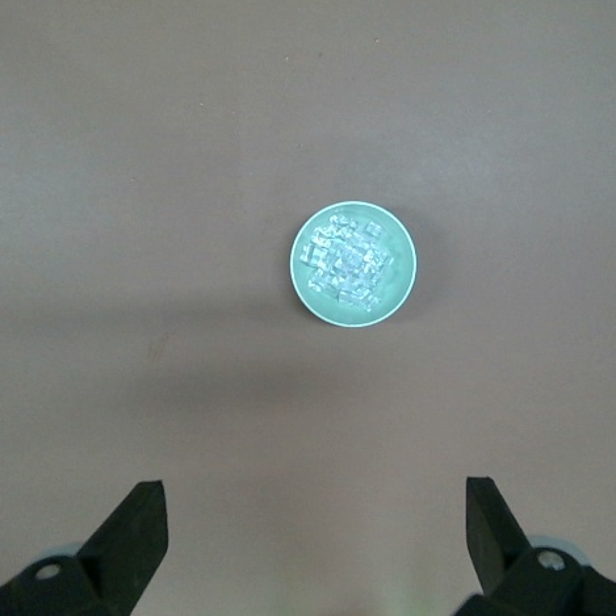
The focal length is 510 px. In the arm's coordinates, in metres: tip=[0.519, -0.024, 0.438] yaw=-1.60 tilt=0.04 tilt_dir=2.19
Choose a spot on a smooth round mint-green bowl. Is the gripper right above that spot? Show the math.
Smooth round mint-green bowl: pixel (401, 275)
Spot straight below the gripper: (348, 304)
Gap right in the picture ≈ 0.058 m
Gap up in the picture ≈ 0.033 m
Picture right, in the arm's axes = (cos(yaw), sin(yaw)) = (cos(-1.60), sin(-1.60)) = (-0.029, -1.000)
Picture up, in the arm's axes = (-sin(yaw), cos(yaw)) = (1.000, -0.029)
Move = gap right × picture right + gap up × picture up = 0.058 × (-0.029, -1.000) + 0.033 × (1.000, -0.029) = (0.031, -0.059) m
Goal = tip + move = (0.519, -0.024) + (0.031, -0.059) = (0.550, -0.083) m
Distance to move = √(0.031² + (-0.059)²) = 0.067 m
Lined up (within 0.02 m)? 0.067 ≥ 0.02, so no
